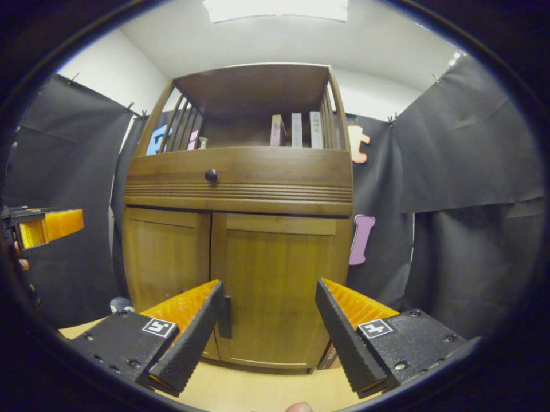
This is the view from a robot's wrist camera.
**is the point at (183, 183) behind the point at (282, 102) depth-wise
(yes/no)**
no

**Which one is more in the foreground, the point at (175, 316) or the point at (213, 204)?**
the point at (175, 316)

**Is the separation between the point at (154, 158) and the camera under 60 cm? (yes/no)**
yes

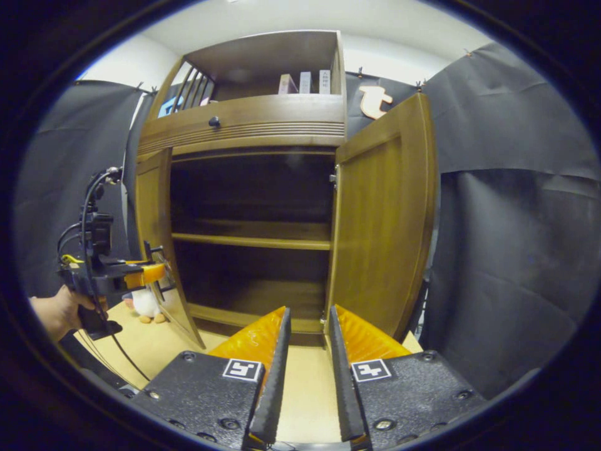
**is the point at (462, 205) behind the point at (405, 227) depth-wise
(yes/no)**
yes

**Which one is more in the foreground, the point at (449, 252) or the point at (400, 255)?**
the point at (400, 255)

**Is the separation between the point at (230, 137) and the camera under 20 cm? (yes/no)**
no

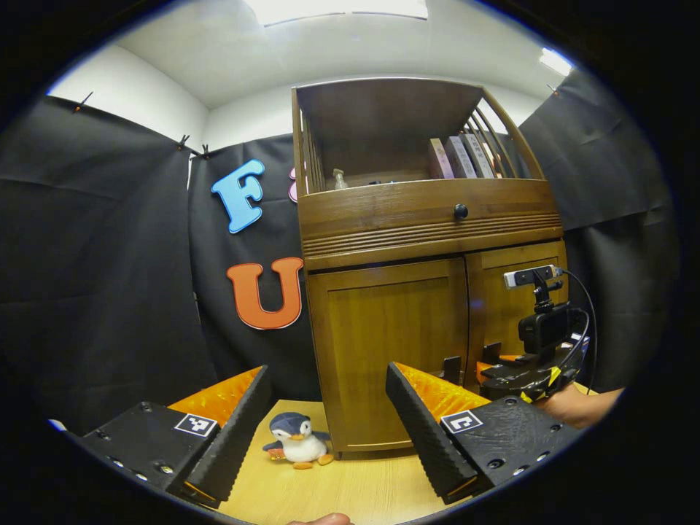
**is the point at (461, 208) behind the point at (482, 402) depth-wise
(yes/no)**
yes

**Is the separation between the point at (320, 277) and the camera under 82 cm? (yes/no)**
yes

